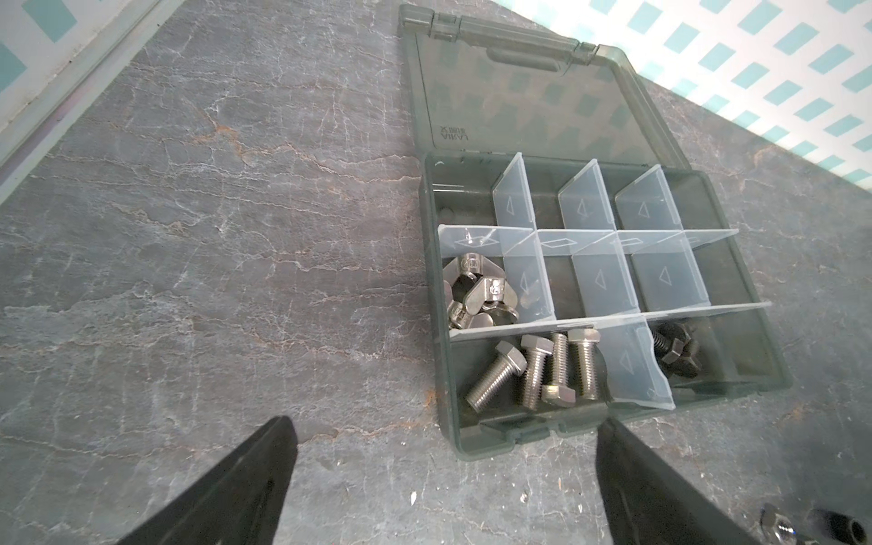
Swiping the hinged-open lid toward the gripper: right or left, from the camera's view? Left.
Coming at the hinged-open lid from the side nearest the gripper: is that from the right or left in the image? Left.
